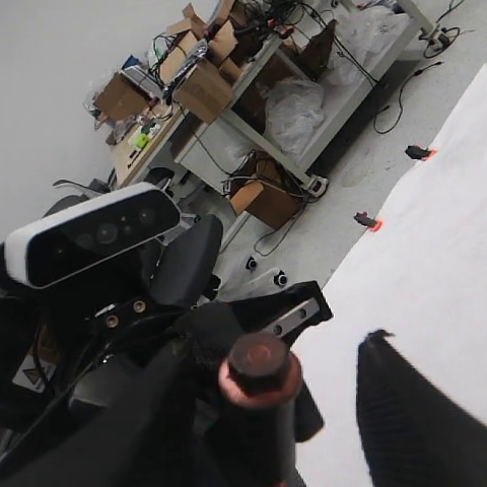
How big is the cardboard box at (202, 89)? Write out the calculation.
True span ≈ 21.6 cm
Edges: (187, 77), (225, 107)
Apparent span = √((225 − 187)² + (107 − 77)²) = 48 px
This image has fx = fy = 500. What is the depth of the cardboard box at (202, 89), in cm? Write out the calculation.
Depth = focal length × true span ÷ apparent span = 500 × 21.6 ÷ 48 = 225.0 cm
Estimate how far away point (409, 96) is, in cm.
250.5
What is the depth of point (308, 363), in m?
0.667
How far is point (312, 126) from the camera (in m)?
2.663
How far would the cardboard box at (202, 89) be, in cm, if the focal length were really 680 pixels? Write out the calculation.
Depth = focal length × true span ÷ apparent span = 680 × 21.6 ÷ 48 = 306.0 cm
